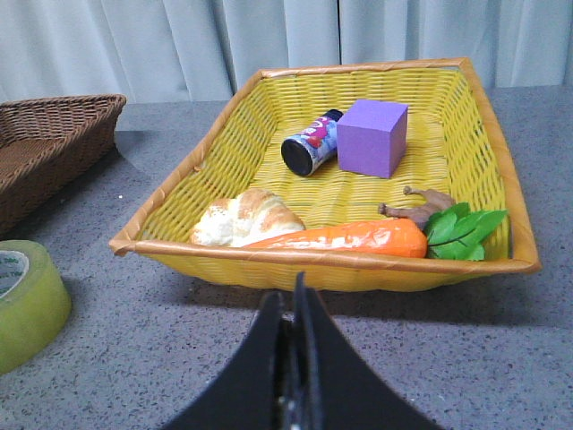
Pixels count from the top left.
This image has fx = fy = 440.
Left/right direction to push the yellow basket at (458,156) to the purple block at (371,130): left.
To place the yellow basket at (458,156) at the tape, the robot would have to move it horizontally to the left in the image.
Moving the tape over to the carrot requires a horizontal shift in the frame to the right.
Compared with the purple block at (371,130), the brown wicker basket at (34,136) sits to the left in the photo.
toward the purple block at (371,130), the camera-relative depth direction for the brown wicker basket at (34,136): closer
